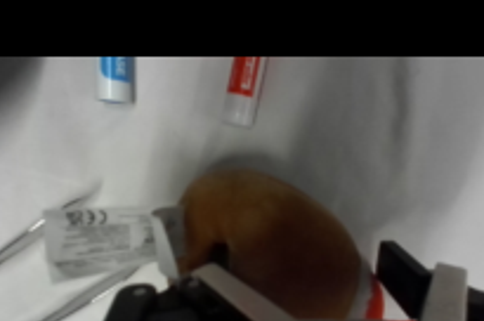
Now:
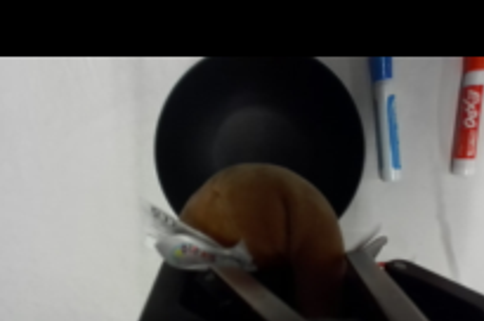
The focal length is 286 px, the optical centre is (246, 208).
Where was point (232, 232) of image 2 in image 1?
moved
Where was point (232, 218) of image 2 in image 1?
moved
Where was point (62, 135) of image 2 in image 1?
out of view
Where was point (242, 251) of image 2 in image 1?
moved
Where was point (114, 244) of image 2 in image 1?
out of view
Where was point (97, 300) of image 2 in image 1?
out of view
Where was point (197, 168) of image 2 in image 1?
out of view
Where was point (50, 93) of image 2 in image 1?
out of view
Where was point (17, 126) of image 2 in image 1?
out of view
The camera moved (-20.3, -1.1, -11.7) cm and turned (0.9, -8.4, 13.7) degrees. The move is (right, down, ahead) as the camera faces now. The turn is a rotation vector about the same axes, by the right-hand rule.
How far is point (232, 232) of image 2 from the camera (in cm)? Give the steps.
Same point in image 1: it moved, so can't triangulate
Depth ≈ 11.8 cm
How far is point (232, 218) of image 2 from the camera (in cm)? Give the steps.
Same point in image 1: it moved, so can't triangulate
Depth ≈ 12.0 cm
